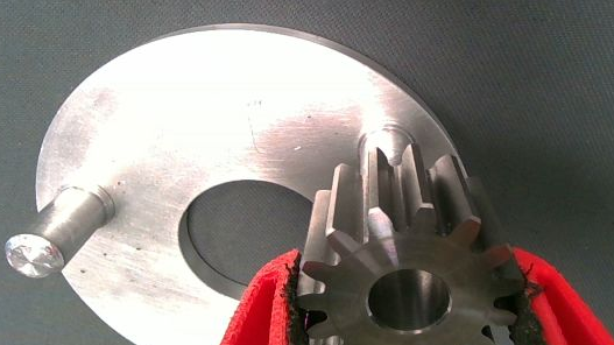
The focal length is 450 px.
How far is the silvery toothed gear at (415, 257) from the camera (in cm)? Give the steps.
Physical size ≈ 3.3 cm
Endpoints: (318, 310), (480, 222)
Apparent size = √((480 - 318)² + (310 - 222)²) = 184 px
Distance = focal length · physical size / apparent size = 450 · 3.3 / 184 = 8.1 cm
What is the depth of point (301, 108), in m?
0.12
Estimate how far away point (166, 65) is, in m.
0.11
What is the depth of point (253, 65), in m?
0.11
